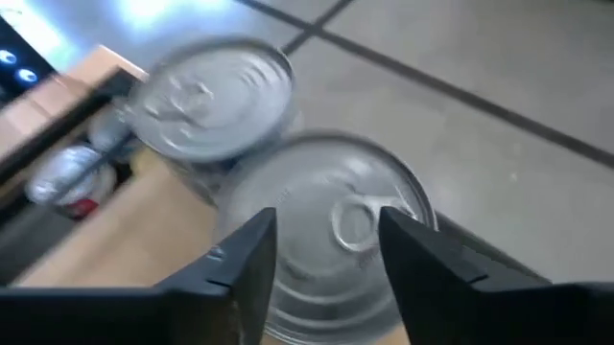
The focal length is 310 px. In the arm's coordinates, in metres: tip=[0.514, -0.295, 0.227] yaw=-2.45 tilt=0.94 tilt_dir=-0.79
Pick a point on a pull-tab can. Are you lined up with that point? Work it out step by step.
Pull-tab can: pixel (335, 239)
Spot straight below the gripper: (336, 232)
Error right in the picture ≈ -0.001 m
Error up in the picture ≈ -0.003 m
Picture right, in the arm's axes = (cos(yaw), sin(yaw)) = (cos(-2.45), sin(-2.45)) = (-0.770, -0.638)
Picture up, in the arm's axes = (-sin(yaw), cos(yaw)) = (0.638, -0.770)
Move = error right × picture right + error up × picture up = -0.001 × (-0.770, -0.638) + (-0.003) × (0.638, -0.770) = (-0.001, 0.003) m
Goal = tip + move = (0.514, -0.295) + (-0.001, 0.003) = (0.513, -0.292) m
Length of the move = √((-0.001)² + 0.003²) = 0.003 m
Lined up (within 0.02 m)? 0.003 < 0.02, so yes
